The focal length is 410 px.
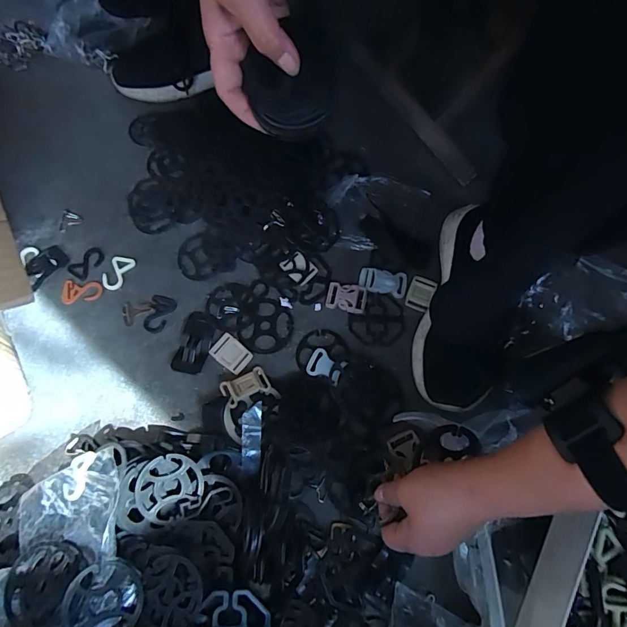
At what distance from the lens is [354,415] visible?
44.6cm

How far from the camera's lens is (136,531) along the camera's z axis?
36.7cm

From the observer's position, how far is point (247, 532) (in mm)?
367

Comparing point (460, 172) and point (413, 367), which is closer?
point (413, 367)

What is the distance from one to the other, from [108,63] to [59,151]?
0.491 ft

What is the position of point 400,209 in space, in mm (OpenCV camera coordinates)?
(113, -135, 529)

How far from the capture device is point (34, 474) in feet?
1.349

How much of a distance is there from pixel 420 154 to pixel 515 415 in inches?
14.04

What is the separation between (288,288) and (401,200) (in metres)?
0.191

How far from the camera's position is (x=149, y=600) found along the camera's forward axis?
1.108ft

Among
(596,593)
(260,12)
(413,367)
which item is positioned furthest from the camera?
(413,367)

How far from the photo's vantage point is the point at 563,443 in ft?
0.787

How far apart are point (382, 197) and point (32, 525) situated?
515 millimetres

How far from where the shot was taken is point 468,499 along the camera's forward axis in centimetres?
28.8

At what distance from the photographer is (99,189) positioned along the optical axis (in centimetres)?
51.7

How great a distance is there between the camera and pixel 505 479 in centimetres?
26.8

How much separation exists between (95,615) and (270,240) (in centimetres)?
39.1

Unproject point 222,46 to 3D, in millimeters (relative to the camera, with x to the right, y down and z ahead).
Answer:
(-62, -183, 280)

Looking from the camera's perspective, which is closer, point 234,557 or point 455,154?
point 234,557

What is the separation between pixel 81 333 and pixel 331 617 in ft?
1.277

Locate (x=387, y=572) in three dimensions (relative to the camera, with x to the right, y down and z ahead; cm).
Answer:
(7.1, 24.6, 38.7)

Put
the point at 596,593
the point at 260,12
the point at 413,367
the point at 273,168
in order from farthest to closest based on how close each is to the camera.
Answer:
1. the point at 273,168
2. the point at 413,367
3. the point at 596,593
4. the point at 260,12

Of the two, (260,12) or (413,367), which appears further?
(413,367)
